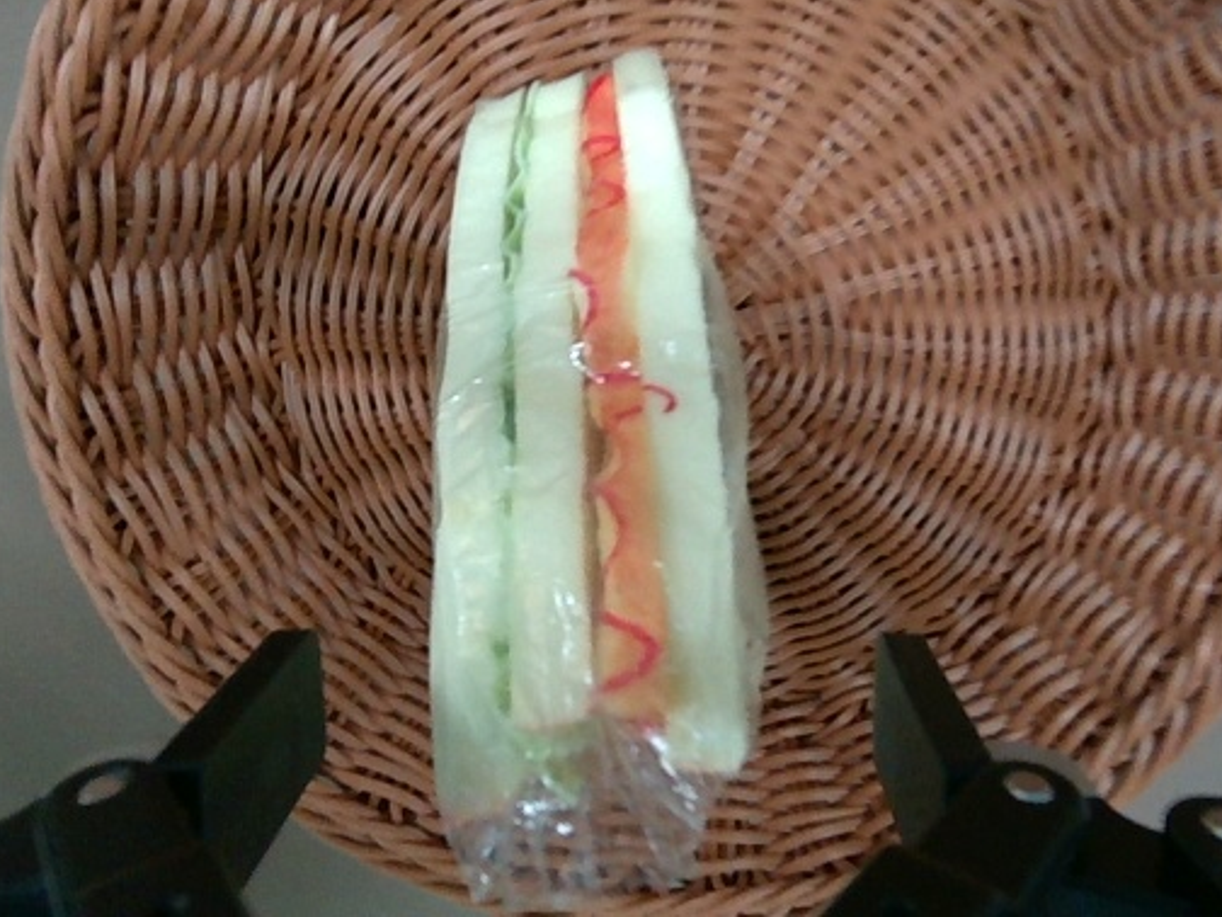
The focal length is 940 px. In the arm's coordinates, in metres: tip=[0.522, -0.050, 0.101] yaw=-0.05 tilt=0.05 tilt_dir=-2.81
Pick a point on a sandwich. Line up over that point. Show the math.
Sandwich: pixel (597, 457)
Going straight down, the gripper lands at: (606, 648)
Gap right in the image ≈ -0.001 m
Gap up in the image ≈ 0.034 m
Image right, in the arm's axes = (cos(yaw), sin(yaw)) = (cos(-0.05), sin(-0.05)) = (0.999, -0.050)
Image up, in the arm's axes = (-sin(yaw), cos(yaw)) = (0.050, 0.999)
Move = gap right × image right + gap up × image up = -0.001 × (0.999, -0.050) + 0.034 × (0.050, 0.999) = (0.001, 0.034) m
Target = tip + move = (0.522, -0.050) + (0.001, 0.034) = (0.523, -0.016) m
Length of the move = √(0.001² + 0.034²) = 0.034 m
Already lined up (within 0.02 m)? 0.034 ≥ 0.02, so no
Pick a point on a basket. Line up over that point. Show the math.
Basket: pixel (1058, 311)
Going straight down, the gripper lands at: (606, 648)
Gap right in the image ≈ 0.105 m
Gap up in the image ≈ 0.046 m
Image right, in the arm's axes = (cos(yaw), sin(yaw)) = (cos(-0.05), sin(-0.05)) = (0.999, -0.050)
Image up, in the arm's axes = (-sin(yaw), cos(yaw)) = (0.050, 0.999)
Move = gap right × image right + gap up × image up = 0.105 × (0.999, -0.050) + 0.046 × (0.050, 0.999) = (0.107, 0.041) m
Target = tip + move = (0.522, -0.050) + (0.107, 0.041) = (0.629, -0.009) m
Length of the move = √(0.107² + 0.041²) = 0.115 m
Already lined up (within 0.02 m)? 0.115 ≥ 0.02, so no
